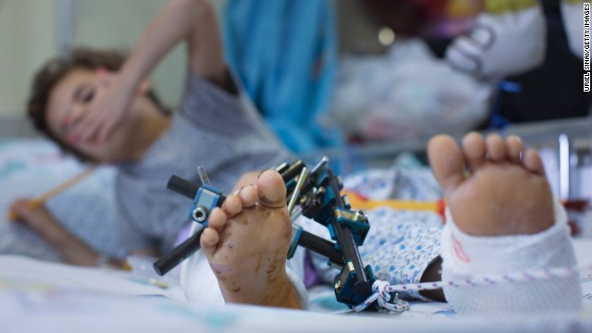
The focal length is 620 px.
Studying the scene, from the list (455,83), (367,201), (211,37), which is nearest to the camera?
(367,201)

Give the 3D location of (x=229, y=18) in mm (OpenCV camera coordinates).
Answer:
(-164, -367, 1535)

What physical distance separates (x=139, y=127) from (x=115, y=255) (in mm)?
289

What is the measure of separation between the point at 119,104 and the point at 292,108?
513 millimetres

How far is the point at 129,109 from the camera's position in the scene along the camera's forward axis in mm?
1148

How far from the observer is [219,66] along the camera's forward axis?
120 cm

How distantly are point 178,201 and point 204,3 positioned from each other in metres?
0.37

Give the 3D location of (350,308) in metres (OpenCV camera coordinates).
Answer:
(0.04, 0.12, 0.50)

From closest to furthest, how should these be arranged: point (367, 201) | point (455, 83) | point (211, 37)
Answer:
point (367, 201), point (211, 37), point (455, 83)

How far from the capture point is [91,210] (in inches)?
53.1

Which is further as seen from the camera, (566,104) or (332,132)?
(332,132)

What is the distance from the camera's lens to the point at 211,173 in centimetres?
114

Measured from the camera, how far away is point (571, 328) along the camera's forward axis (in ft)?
0.94

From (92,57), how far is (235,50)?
359 millimetres

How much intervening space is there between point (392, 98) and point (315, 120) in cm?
19

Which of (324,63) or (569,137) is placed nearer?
(569,137)

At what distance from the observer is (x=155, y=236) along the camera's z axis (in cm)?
115

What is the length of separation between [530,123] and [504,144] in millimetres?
818

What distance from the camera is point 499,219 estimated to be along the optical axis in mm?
450

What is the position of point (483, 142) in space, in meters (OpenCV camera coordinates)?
(0.14, -0.02, 0.46)

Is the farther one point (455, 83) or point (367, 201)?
point (455, 83)

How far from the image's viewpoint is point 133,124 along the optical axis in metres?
1.19

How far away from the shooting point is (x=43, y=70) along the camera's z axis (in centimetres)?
131
